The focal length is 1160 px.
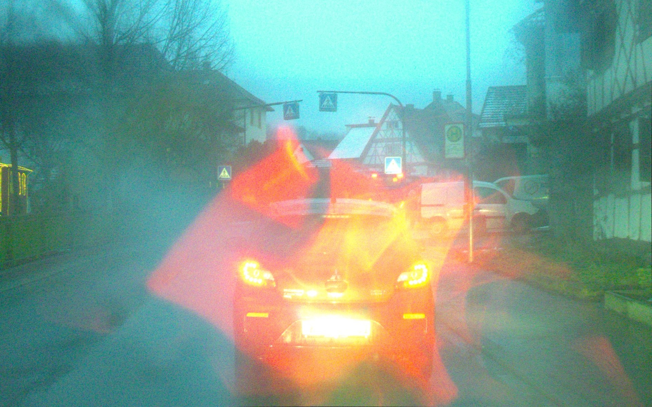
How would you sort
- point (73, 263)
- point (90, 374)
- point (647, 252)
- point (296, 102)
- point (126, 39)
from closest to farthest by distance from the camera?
point (90, 374), point (647, 252), point (73, 263), point (126, 39), point (296, 102)

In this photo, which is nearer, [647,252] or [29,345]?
[29,345]

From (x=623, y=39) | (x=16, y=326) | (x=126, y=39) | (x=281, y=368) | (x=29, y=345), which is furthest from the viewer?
(x=126, y=39)

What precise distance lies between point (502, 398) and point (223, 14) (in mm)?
30348

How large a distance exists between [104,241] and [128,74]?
893 cm

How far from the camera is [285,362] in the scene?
28.0 ft

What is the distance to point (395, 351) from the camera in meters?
8.55

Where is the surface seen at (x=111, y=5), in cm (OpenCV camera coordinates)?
(-676, -614, 3710)

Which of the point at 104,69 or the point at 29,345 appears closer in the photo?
the point at 29,345

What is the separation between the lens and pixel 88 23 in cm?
3707

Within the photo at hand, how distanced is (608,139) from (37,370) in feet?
44.8

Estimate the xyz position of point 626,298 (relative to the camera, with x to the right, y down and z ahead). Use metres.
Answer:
(3.54, 1.15, 13.59)

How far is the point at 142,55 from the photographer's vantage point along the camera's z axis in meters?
38.5

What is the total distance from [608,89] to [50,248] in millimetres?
11723

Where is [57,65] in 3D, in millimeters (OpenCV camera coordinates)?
(-6499, -3245, 28342)

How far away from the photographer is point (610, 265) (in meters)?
17.0

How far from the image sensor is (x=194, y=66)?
124 feet

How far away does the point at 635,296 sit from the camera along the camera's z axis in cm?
1368

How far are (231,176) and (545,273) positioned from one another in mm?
45248

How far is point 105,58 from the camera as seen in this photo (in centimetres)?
3815

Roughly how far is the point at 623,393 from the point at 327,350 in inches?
87.0

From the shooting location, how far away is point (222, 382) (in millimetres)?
8525

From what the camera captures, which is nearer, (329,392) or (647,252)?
(329,392)
